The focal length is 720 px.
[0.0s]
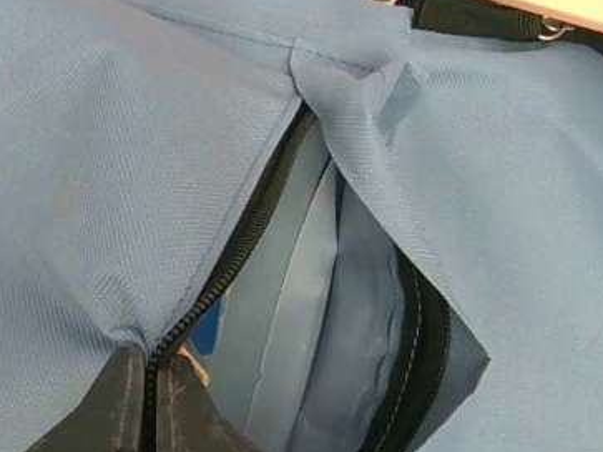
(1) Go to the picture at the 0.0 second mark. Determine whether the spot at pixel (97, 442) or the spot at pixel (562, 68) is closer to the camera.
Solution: The spot at pixel (97, 442).
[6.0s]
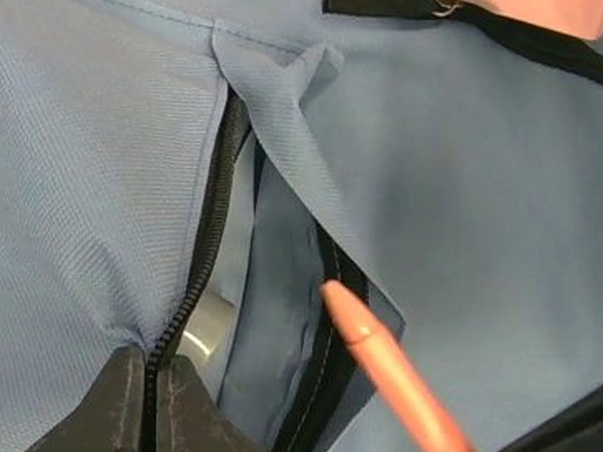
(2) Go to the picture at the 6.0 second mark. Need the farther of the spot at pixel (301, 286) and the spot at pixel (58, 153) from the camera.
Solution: The spot at pixel (301, 286).
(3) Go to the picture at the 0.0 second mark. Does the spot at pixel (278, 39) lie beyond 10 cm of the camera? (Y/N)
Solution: Y.
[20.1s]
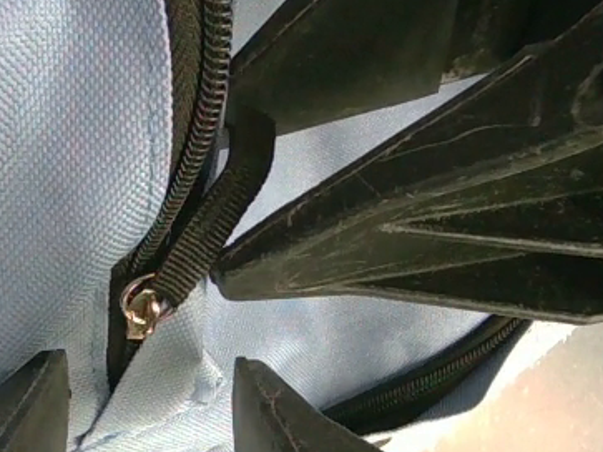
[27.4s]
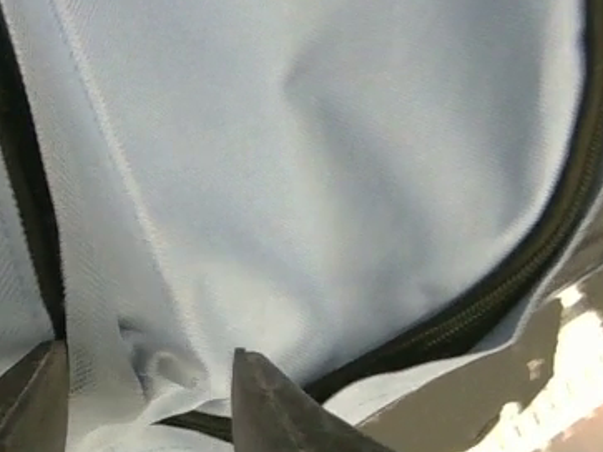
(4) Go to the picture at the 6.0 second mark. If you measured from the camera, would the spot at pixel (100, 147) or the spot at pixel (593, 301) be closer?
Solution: The spot at pixel (100, 147).
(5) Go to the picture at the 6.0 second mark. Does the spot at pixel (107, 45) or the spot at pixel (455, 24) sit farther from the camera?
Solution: The spot at pixel (455, 24).
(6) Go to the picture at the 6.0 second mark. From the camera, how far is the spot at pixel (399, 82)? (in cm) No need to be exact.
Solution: 26 cm.
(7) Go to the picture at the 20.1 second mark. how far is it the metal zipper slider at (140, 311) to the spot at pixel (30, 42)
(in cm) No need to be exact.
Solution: 6 cm.
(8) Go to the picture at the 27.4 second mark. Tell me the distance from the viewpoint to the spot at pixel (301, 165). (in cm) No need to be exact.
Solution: 24 cm.
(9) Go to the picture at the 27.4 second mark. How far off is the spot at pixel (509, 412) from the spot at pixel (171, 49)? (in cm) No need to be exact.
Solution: 25 cm.
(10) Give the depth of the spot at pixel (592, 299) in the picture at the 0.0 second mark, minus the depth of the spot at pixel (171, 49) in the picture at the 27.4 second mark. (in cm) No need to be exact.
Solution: 5 cm.
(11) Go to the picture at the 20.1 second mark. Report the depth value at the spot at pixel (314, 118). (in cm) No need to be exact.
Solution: 17 cm.
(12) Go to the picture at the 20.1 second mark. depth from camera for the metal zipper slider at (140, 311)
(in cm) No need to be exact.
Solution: 14 cm.
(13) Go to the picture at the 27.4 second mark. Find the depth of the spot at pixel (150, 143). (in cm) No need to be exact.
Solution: 20 cm.
